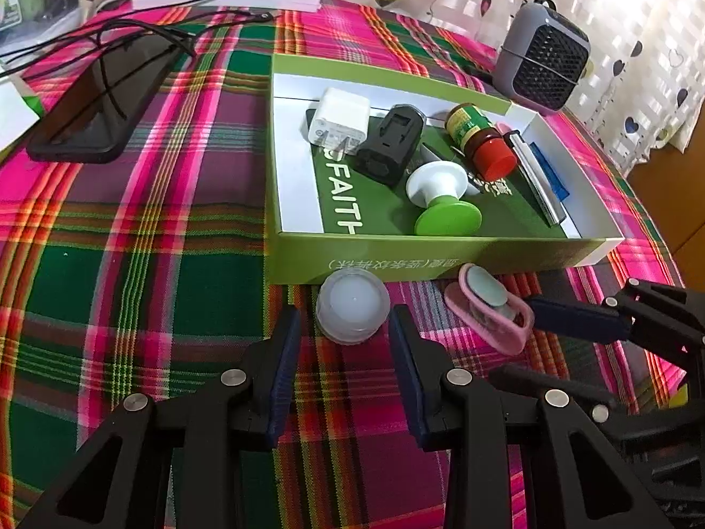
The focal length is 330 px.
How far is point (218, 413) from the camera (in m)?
0.063
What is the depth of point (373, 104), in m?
0.230
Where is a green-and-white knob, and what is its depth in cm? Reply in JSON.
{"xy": [442, 203], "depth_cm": 14.2}
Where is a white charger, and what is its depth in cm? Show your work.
Position in the image: (340, 122)
Opposite edges: (312, 117), (367, 132)
Span in the image = sqrt((367 - 312)^2 + (132 - 117)^2) = 57 px
Physical span ≈ 3.1 cm
Depth = focal length * physical span / span in the image = 330 * 3.1 / 57 = 17.9 cm
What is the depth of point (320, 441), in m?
0.101
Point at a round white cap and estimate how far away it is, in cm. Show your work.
Position in the image: (353, 313)
Opposite edges: (326, 336), (374, 276)
Span in the image = sqrt((374 - 326)^2 + (336 - 276)^2) = 77 px
Physical span ≈ 2.9 cm
Depth = focal length * physical span / span in the image = 330 * 2.9 / 77 = 12.4 cm
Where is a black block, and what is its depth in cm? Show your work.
Position in the image: (391, 144)
Opposite edges: (369, 131), (413, 153)
Span in the image = sqrt((413 - 369)^2 + (153 - 131)^2) = 49 px
Physical span ≈ 2.8 cm
Depth = focal length * physical span / span in the image = 330 * 2.8 / 49 = 18.9 cm
